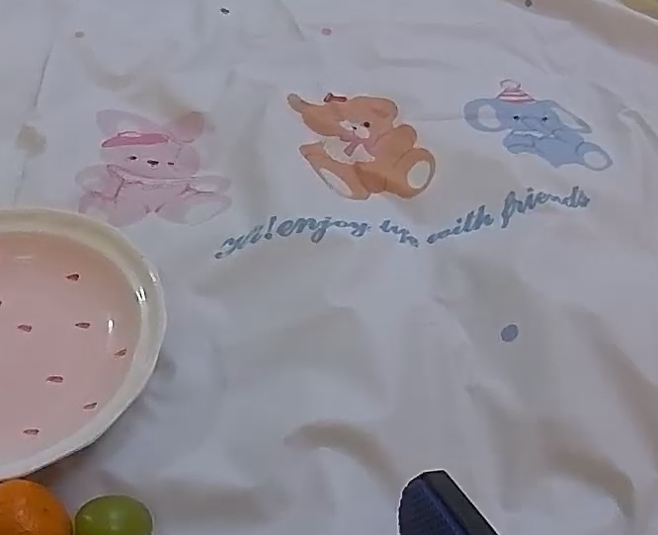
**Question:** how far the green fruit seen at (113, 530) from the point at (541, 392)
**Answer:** About 21.5 cm.

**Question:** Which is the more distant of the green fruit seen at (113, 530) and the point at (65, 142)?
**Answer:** The point at (65, 142).

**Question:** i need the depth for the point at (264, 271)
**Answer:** About 35.0 cm.

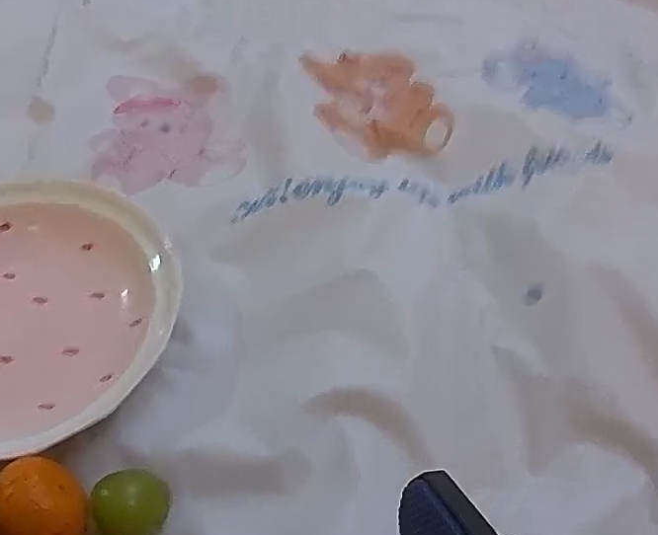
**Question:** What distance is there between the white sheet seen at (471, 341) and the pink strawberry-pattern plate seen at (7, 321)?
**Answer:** About 24.9 cm.

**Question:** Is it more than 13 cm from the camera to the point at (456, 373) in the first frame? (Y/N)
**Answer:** Y.

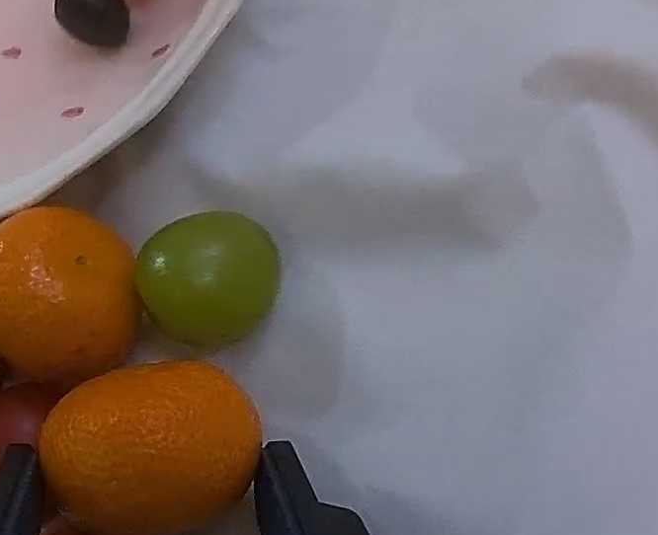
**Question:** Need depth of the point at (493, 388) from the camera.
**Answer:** About 12.2 cm.

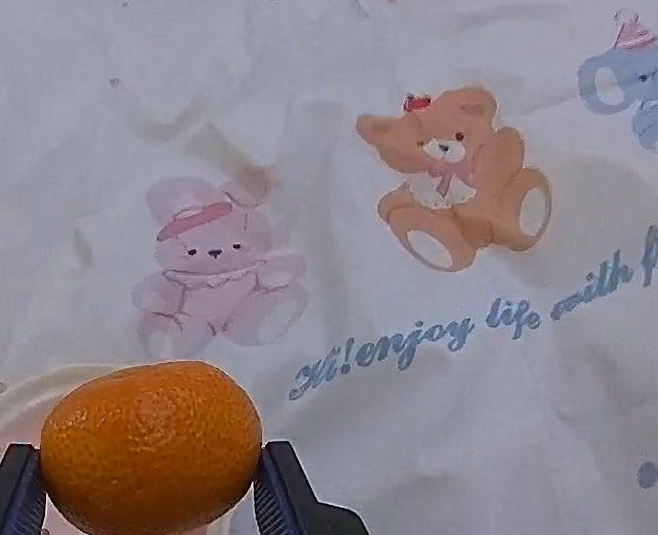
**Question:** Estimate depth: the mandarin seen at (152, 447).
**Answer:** About 10.1 cm.

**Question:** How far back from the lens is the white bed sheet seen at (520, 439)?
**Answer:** About 24.9 cm.

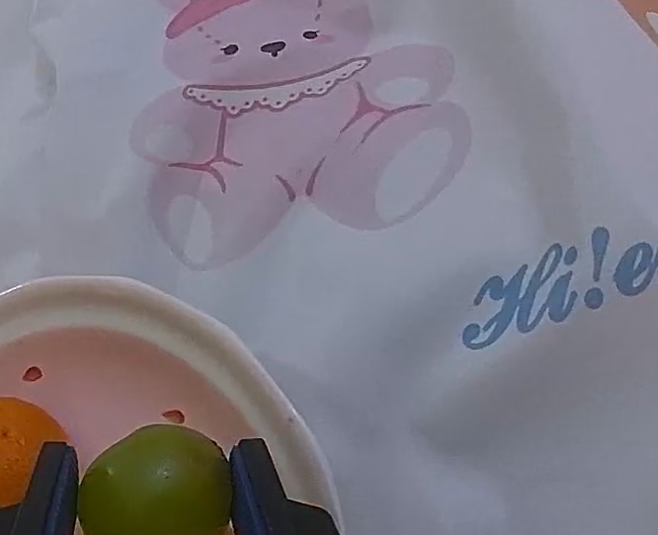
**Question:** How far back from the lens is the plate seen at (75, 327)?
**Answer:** About 17.5 cm.

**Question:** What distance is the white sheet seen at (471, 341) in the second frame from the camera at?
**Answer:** About 29.8 cm.

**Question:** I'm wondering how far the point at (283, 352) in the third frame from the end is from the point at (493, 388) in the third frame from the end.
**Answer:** About 4.8 cm.

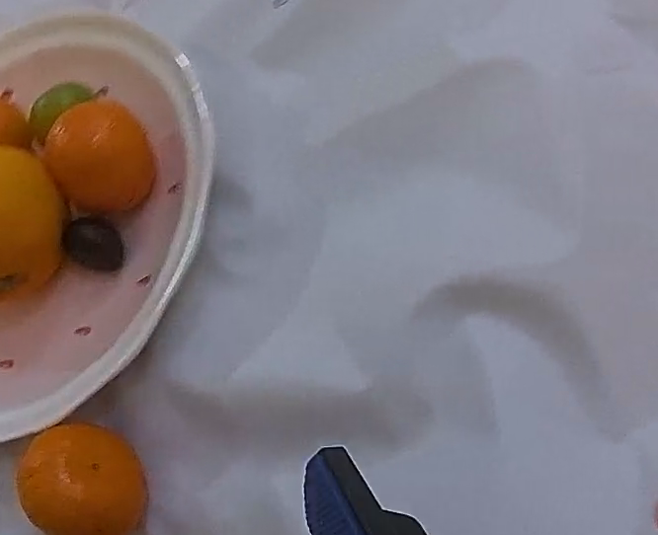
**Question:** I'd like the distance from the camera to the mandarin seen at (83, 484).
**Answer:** About 16.8 cm.

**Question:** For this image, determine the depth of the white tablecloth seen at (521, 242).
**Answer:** About 17.1 cm.

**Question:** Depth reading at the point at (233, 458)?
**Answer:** About 18.4 cm.

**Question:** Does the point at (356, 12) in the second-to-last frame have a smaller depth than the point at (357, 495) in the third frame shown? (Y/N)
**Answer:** N.

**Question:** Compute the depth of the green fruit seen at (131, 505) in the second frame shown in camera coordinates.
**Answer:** About 21.9 cm.

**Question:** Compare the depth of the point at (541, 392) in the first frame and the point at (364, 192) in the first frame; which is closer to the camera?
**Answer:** The point at (541, 392) in the first frame.

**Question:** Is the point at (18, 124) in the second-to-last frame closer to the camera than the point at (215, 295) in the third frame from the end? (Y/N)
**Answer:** Y.

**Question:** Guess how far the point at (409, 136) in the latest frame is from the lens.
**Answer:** About 19.5 cm.

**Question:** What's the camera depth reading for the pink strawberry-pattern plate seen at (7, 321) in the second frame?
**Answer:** About 30.3 cm.

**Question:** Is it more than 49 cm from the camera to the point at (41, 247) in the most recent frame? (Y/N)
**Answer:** N.

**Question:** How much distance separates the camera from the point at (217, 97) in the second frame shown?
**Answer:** About 44.8 cm.

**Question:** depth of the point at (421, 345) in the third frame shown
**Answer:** About 12.9 cm.

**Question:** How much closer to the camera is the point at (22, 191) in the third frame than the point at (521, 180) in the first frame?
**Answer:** 28.1 cm.

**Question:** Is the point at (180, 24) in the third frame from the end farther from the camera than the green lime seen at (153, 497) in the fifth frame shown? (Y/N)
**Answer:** Y.

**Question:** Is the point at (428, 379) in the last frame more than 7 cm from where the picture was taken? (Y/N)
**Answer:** Y.

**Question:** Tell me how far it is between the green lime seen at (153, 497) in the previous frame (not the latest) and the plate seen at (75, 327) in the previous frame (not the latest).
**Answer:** About 8.9 cm.

